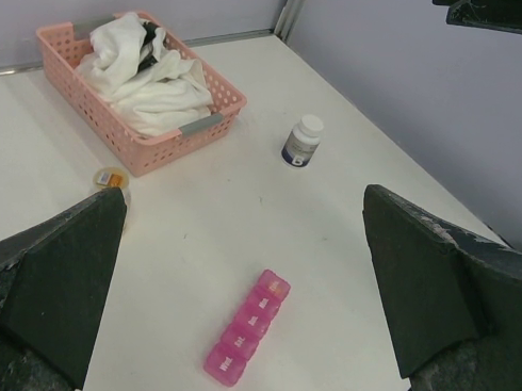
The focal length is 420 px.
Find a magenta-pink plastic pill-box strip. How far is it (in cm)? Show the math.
Pixel: (235, 346)
Endpoints: (216, 379), (277, 277)
Size in the image = sqrt((277 - 216)**2 + (379 - 277)**2) = 119 px
Actual size ~ 13.7 cm
Distance from the camera = focal length * actual size / size in the image = 420 * 13.7 / 119 = 48.4 cm
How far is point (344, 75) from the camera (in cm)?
97.7
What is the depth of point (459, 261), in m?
0.08
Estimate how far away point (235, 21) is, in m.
0.98
